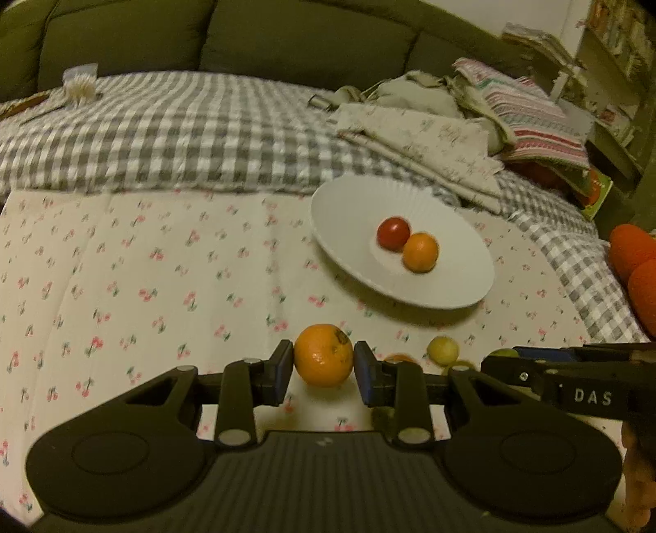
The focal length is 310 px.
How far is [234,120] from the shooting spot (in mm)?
363

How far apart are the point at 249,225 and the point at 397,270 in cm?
16.5

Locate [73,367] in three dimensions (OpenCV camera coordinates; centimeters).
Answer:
(-19.0, 6.9, 16.6)

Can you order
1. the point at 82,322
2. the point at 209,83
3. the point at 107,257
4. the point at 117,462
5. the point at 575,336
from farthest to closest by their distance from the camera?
1. the point at 209,83
2. the point at 575,336
3. the point at 107,257
4. the point at 82,322
5. the point at 117,462

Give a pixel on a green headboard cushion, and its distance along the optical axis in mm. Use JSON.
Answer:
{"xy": [245, 37], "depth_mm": 607}

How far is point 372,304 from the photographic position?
0.28 metres

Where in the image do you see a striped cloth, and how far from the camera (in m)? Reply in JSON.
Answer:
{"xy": [529, 110], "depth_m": 0.518}

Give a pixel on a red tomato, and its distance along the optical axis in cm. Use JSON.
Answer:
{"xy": [393, 232], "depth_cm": 31.9}

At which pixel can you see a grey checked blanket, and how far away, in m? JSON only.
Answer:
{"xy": [163, 135], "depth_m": 0.317}

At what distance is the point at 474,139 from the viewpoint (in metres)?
0.51

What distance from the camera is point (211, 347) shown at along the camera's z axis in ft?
0.70

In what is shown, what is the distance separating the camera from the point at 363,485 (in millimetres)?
46

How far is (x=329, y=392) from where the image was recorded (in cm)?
21.2

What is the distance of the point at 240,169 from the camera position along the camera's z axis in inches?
13.50

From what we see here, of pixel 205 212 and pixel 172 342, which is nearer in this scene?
pixel 172 342

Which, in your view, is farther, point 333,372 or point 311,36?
point 311,36

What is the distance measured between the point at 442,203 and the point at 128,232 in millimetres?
381

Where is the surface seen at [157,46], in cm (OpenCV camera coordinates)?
(-44.5, -61.4, 55.2)

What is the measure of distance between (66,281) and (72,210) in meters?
0.12

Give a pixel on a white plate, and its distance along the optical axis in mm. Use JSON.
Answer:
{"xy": [349, 242], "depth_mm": 312}

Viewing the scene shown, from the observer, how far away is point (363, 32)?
640 millimetres

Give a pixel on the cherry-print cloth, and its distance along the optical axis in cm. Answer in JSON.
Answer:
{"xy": [143, 287], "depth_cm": 23.4}

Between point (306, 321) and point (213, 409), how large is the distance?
0.10 m
